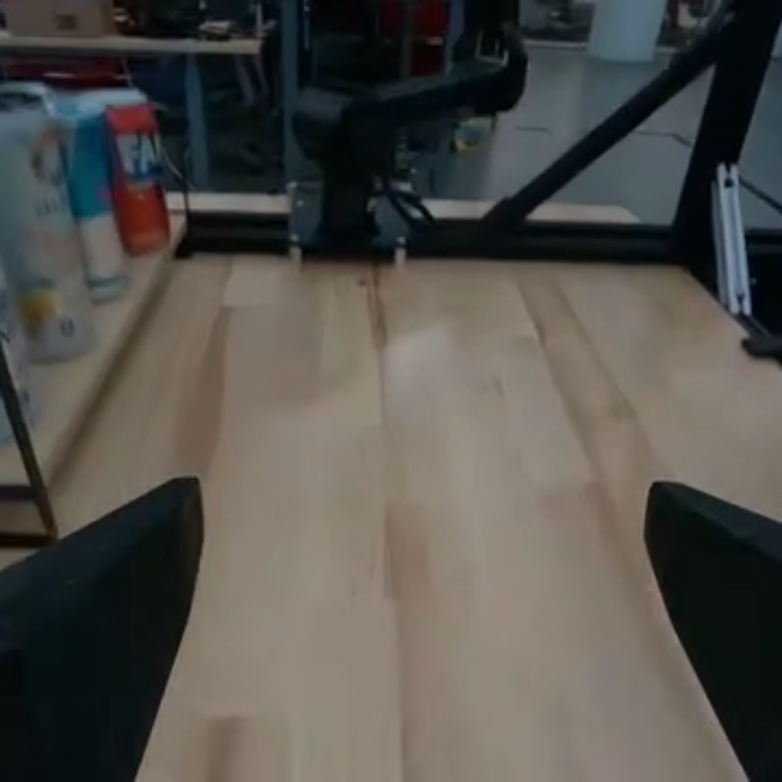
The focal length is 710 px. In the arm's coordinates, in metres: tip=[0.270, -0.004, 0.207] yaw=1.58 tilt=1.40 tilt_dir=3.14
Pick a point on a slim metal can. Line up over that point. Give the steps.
Slim metal can: pixel (5, 127)
Spot straight below the gripper: below the image
Error right in the image ≈ -0.209 m
Error up in the image ≈ 0.310 m
Image right, in the arm's axes = (cos(yaw), sin(yaw)) = (cos(1.58), sin(1.58)) = (-0.009, 1.000)
Image up, in the arm's axes = (-sin(yaw), cos(yaw)) = (-1.000, -0.009)
Move = error right · image right + error up · image up = -0.209 · (-0.009, 1.000) + 0.310 · (-1.000, -0.009) = (-0.308, -0.212) m
New position = tip + move = (0.270, -0.004) + (-0.308, -0.212) = (-0.038, -0.216) m
Distance to move = √((-0.308)² + (-0.212)²) = 0.374 m
Lined up to begin with (within 0.02 m)? 0.374 ≥ 0.02, so no
